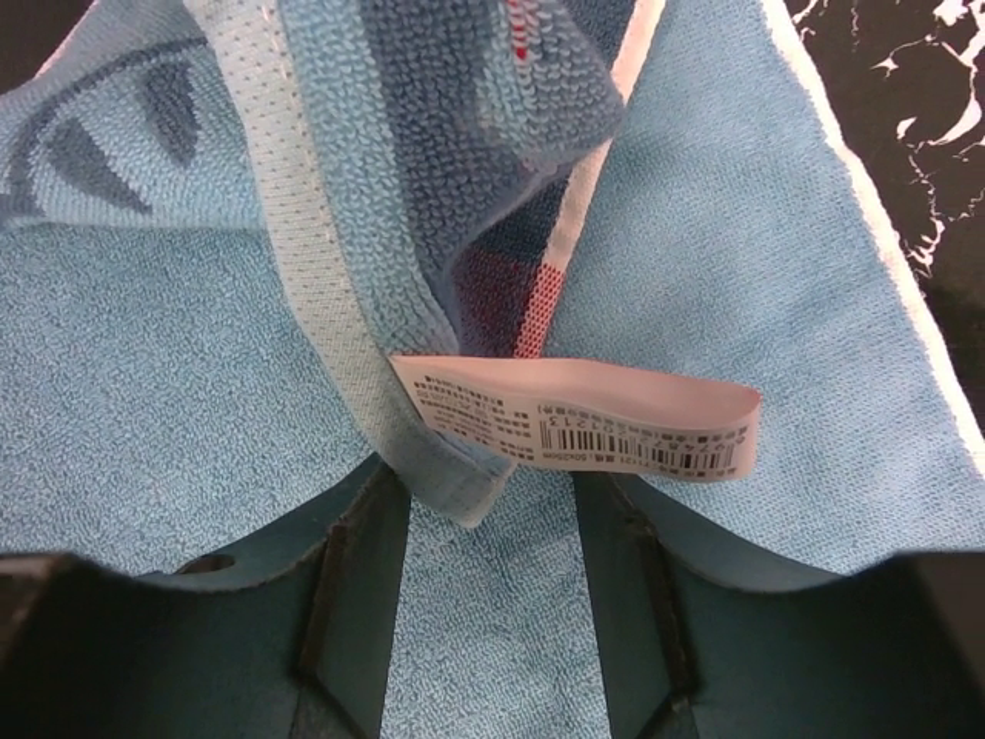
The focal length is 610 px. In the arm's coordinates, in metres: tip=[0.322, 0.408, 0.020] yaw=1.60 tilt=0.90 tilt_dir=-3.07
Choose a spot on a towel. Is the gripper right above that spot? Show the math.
Towel: at (422, 185)
Spot straight below the gripper: (491, 454)
Error right in the picture ≈ -0.004 m
Error up in the picture ≈ 0.043 m
Picture right, in the arm's axes = (cos(yaw), sin(yaw)) = (cos(1.60), sin(1.60)) = (-0.029, 1.000)
Picture up, in the arm's axes = (-sin(yaw), cos(yaw)) = (-1.000, -0.029)
Move = error right * picture right + error up * picture up = -0.004 * (-0.029, 1.000) + 0.043 * (-1.000, -0.029) = (-0.043, -0.005) m
Goal = tip + move = (0.322, 0.408) + (-0.043, -0.005) = (0.279, 0.403) m
Length of the move = sqrt((-0.043)^2 + (-0.005)^2) = 0.043 m
Lined up (within 0.02 m)? 0.043 >= 0.02, so no
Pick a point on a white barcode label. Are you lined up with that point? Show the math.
White barcode label: at (551, 414)
Spot straight below the gripper: (491, 454)
Error right in the picture ≈ 0.013 m
Error up in the picture ≈ 0.012 m
Picture right, in the arm's axes = (cos(yaw), sin(yaw)) = (cos(1.60), sin(1.60)) = (-0.029, 1.000)
Picture up, in the arm's axes = (-sin(yaw), cos(yaw)) = (-1.000, -0.029)
Move = error right * picture right + error up * picture up = 0.013 * (-0.029, 1.000) + 0.012 * (-1.000, -0.029) = (-0.012, 0.013) m
Goal = tip + move = (0.322, 0.408) + (-0.012, 0.013) = (0.310, 0.421) m
Length of the move = sqrt((-0.012)^2 + 0.013^2) = 0.018 m
Lined up (within 0.02 m)? 0.018 < 0.02, so yes
